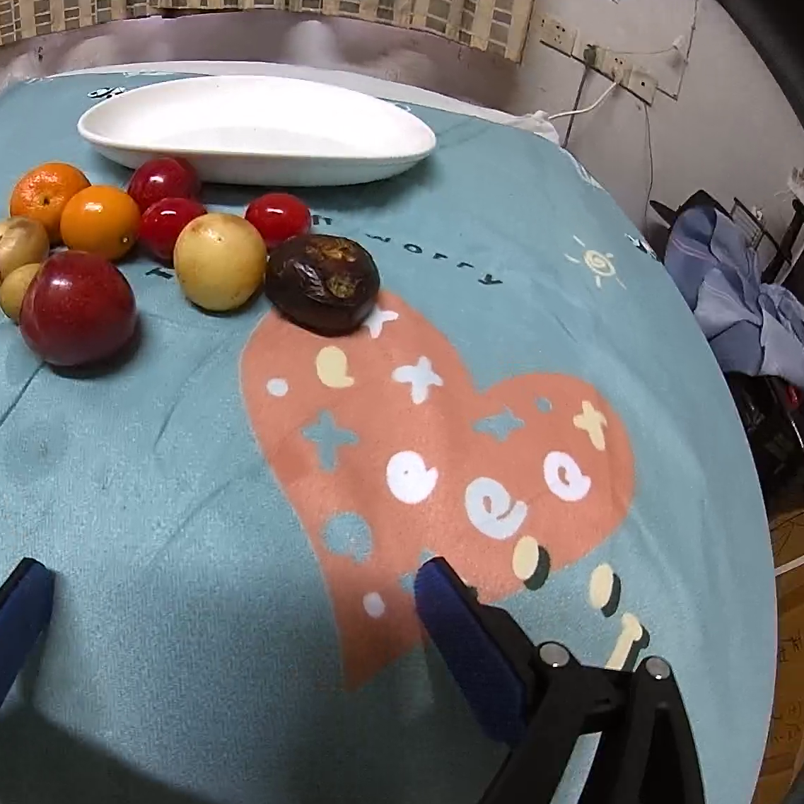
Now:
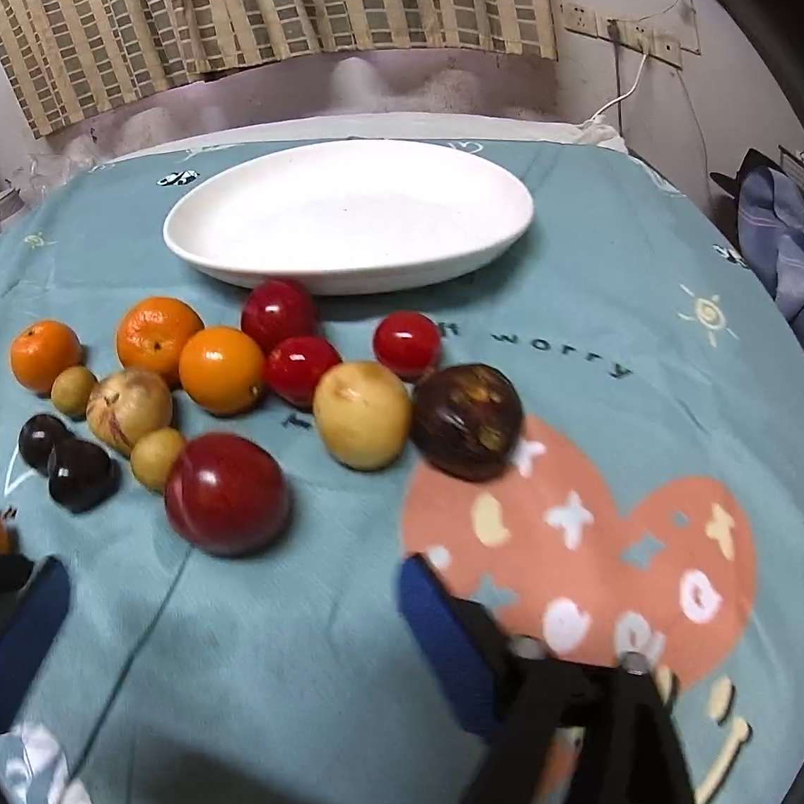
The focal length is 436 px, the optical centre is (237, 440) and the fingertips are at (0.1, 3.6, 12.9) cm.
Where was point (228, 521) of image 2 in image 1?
[73, 330]
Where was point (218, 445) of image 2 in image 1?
[77, 256]
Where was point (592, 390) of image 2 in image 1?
[458, 289]
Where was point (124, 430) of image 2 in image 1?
out of view
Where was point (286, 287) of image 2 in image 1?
[173, 162]
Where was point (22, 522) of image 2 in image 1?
out of view
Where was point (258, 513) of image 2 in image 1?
[104, 330]
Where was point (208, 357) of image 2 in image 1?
[88, 208]
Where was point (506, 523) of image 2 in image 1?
[351, 372]
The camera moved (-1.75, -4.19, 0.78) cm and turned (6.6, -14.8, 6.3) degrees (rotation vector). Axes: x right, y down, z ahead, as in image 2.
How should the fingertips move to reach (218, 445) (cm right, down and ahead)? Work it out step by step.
Same point in image 1: (77, 256)
Lens distortion: too large to triangulate
Estimated depth ≈ 13.8 cm
Right of the camera = (x - centre x) · depth / focal length = (218 - 237) · 13.8 / 436 = -0.6 cm
Down from the camera = (y - centre y) · depth / focal length = (445 - 440) · 13.8 / 436 = 0.2 cm
From the fingertips = (right, down, depth) - fingertips = (-0.6, 0.2, 13.8) - (0.1, 3.6, 12.9) = (-0.7, -3.4, 0.9) cm
Between the fingers? no
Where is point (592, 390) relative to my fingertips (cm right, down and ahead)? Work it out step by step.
Same point in image 1: (458, 289)
Lens distortion: too large to triangulate
Estimated depth ≈ 13.9 cm
Right of the camera ≈ 15.2 cm
Down from the camera ≈ -2.1 cm
From the fingertips = (right, down, depth) - fingertips = (15.2, -2.1, 13.9) - (0.1, 3.6, 12.9) = (15.1, -5.7, 1.0) cm
Between the fingers? no
